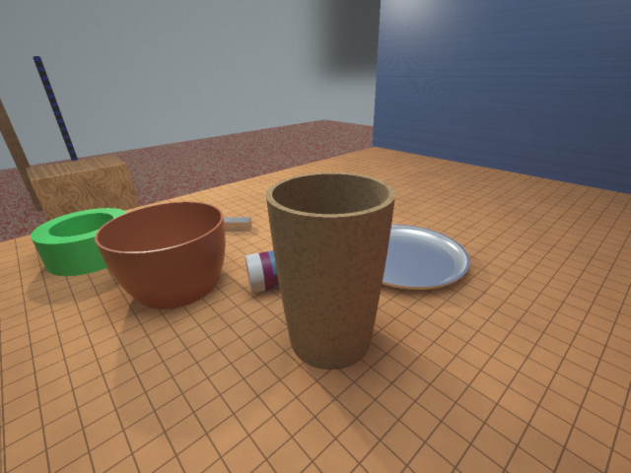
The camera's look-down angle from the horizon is 28 deg.
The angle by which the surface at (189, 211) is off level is 88 deg.
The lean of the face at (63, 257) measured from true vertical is 0 deg.
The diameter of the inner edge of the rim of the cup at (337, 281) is 8.8 cm.
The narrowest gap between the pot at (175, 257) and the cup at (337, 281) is 9.3 cm.
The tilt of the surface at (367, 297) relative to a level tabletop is 86 deg.
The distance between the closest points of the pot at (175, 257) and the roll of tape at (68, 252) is 5.2 cm.
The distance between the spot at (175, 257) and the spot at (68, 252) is 19.4 cm.
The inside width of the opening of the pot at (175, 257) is 12.6 cm.
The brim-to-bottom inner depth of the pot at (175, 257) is 8.0 cm.
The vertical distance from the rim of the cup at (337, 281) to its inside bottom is 14.2 cm.
